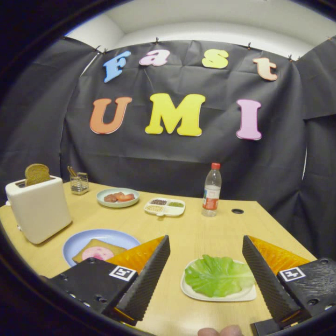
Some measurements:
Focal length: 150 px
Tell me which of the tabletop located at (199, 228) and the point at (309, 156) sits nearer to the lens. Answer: tabletop located at (199, 228)
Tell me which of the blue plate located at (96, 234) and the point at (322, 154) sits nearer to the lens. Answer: blue plate located at (96, 234)
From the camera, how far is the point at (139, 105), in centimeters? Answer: 92.2
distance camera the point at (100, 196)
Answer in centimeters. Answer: 68.4
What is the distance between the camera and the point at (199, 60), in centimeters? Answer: 79.7
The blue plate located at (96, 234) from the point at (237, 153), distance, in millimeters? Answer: 852
